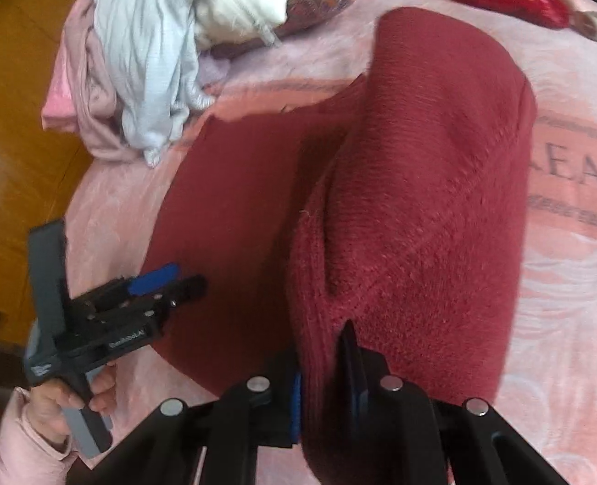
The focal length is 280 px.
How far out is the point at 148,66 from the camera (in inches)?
11.80

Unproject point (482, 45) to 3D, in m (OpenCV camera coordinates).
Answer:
(0.143, -0.167, 0.151)

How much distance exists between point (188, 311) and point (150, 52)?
1.163 feet

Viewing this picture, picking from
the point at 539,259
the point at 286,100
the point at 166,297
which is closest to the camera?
the point at 539,259

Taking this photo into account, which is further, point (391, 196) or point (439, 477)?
point (391, 196)

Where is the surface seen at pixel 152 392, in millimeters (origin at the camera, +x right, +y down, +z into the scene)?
(-164, 157, 245)

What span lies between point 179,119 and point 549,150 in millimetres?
489

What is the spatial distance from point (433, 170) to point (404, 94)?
0.047m

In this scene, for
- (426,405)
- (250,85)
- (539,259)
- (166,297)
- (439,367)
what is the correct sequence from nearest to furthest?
(426,405), (439,367), (539,259), (166,297), (250,85)

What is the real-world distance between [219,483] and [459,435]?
0.063 m

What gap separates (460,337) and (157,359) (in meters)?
0.284

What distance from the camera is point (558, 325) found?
12.4 centimetres

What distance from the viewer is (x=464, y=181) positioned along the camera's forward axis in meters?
0.131

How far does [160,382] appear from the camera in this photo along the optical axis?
0.805ft

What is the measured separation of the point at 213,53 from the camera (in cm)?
40.3

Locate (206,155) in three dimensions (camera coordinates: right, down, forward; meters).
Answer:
(-0.106, -0.101, 0.302)

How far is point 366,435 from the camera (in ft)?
0.201

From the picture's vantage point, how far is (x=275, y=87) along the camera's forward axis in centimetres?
35.1

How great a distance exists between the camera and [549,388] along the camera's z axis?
0.365 ft

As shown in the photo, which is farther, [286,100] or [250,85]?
[250,85]

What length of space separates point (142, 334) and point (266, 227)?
0.127 m

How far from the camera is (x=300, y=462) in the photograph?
16.3cm

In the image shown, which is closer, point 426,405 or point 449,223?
point 426,405
